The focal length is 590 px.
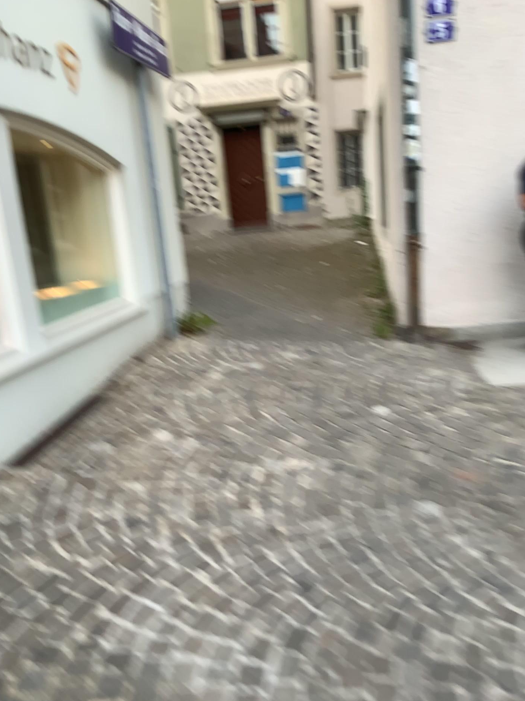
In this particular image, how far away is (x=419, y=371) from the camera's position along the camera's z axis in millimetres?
4358

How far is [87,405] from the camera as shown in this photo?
157 inches

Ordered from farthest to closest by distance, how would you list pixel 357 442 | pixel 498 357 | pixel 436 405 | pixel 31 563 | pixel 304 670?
pixel 498 357 > pixel 436 405 > pixel 357 442 > pixel 31 563 > pixel 304 670

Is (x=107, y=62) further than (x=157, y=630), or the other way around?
(x=107, y=62)

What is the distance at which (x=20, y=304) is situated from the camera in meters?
3.43

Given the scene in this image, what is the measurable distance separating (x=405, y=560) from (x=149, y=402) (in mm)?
2174

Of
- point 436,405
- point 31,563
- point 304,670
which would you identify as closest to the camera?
point 304,670

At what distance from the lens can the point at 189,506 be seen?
108 inches

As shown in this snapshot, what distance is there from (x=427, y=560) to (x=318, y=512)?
21.1 inches

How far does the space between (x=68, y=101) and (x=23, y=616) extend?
322cm

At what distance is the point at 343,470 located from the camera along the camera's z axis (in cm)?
303

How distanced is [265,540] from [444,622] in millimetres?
775

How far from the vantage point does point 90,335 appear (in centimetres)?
420

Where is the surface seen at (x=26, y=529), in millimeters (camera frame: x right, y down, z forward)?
(-1039, 785, 2609)

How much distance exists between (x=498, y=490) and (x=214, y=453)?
145 centimetres

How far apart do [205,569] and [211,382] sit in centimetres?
213

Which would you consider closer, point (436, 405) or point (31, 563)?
point (31, 563)

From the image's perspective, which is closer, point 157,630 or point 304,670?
point 304,670

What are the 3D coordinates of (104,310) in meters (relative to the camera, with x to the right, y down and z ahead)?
(-1.24, -0.32, 4.65)

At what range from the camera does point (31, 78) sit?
352 cm

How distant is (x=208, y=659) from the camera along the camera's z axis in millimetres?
1884

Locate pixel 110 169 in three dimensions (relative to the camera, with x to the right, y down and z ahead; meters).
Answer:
(-1.22, -1.45, 4.75)

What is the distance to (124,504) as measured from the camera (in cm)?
277
